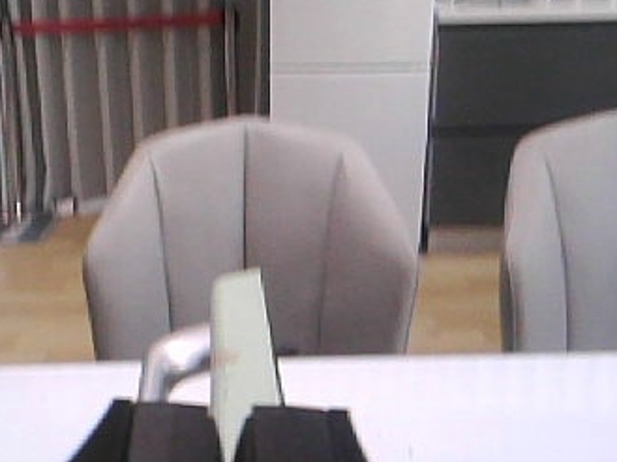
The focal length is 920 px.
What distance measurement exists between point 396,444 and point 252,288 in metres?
0.352

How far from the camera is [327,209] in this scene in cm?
141.9

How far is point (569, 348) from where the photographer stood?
4.768ft

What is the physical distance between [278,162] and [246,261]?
0.166 meters

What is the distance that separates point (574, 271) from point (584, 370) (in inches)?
19.41

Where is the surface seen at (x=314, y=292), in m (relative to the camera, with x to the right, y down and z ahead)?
(0.009, 0.095, 1.430)

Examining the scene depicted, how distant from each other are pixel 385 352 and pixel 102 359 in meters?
0.422

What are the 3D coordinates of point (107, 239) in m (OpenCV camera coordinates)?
(-0.294, 0.012, 1.331)

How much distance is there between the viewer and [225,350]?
0.450m

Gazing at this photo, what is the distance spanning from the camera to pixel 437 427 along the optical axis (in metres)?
0.859

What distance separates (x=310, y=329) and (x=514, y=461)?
0.653 metres

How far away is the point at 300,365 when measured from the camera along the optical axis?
97.7 centimetres

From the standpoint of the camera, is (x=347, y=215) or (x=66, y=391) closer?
(x=66, y=391)

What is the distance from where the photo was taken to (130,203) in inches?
53.76

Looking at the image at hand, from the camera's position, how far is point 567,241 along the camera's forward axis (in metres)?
1.442

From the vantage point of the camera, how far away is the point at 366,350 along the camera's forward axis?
138.6 cm

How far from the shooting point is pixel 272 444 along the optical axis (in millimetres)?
102

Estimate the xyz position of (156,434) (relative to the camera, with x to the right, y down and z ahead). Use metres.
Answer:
(-0.017, 0.023, 0.104)

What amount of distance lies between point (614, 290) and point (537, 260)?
7.08 inches
